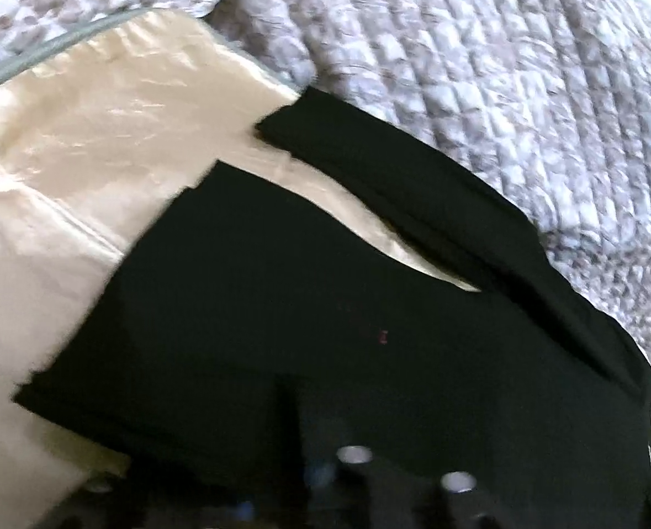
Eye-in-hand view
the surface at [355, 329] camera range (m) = 0.147
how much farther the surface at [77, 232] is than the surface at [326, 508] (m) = 0.041
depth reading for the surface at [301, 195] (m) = 0.185
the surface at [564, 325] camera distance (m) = 0.226
